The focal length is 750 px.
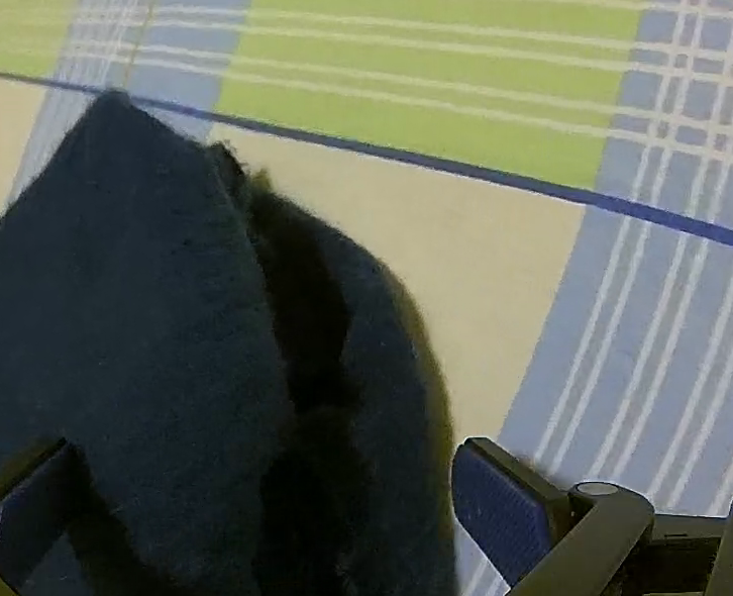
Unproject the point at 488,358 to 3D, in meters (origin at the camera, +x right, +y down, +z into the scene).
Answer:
(0.033, 0.016, 0.197)

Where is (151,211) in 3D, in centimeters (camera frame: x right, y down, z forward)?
(-5.9, -2.4, 19.5)

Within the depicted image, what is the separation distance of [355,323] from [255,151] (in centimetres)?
8.8

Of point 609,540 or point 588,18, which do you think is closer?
point 609,540

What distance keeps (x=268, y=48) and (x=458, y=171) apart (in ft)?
0.33

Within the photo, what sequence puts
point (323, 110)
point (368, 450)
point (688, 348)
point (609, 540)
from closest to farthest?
point (609, 540) < point (688, 348) < point (368, 450) < point (323, 110)

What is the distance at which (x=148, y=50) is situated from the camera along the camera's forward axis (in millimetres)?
316

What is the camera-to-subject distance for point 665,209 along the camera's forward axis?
0.17m

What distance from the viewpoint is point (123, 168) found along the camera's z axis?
0.21 metres

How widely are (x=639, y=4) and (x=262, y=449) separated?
150 millimetres

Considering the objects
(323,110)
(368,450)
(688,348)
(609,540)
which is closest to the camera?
(609,540)

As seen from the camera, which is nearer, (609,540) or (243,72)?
(609,540)

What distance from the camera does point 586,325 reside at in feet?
0.59

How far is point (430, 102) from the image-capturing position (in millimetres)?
219

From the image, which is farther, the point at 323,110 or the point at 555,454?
the point at 323,110

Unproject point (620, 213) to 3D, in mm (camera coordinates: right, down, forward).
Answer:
(65, -21, 180)

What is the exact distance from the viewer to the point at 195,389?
0.553ft

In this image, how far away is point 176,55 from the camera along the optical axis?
302 mm

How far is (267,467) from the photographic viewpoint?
0.16m

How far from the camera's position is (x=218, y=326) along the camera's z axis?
17.5cm

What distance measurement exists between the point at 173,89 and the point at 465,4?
0.14 metres

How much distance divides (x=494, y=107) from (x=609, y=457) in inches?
3.99

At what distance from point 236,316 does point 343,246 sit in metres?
0.05
